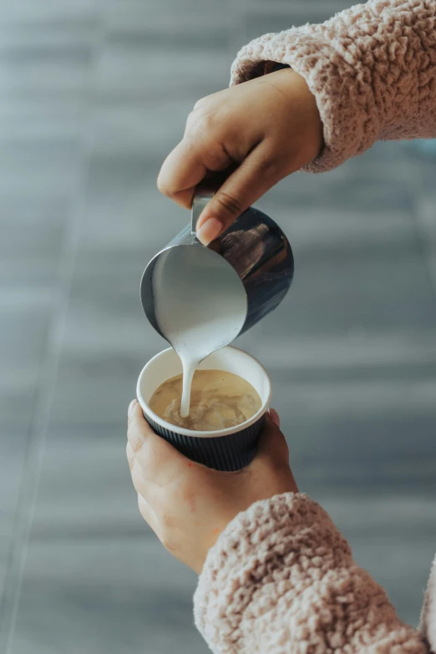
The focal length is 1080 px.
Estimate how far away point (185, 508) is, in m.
0.657
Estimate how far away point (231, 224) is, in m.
0.618
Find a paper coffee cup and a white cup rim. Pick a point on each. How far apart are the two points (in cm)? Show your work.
Paper coffee cup: at (215, 441), depth ≈ 65.0 cm
White cup rim: at (195, 432), depth ≈ 64.6 cm
Offset in the image plane ≈ 1.3 cm
Depth offset = 65.0 - 64.6 = 0.4 cm
Distance = √(offset in the image plane² + depth offset²) = √(1.3² + 0.4²) = 1.4 cm
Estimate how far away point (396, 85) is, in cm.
64.9
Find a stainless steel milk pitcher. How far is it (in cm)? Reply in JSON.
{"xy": [239, 253], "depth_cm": 61.4}
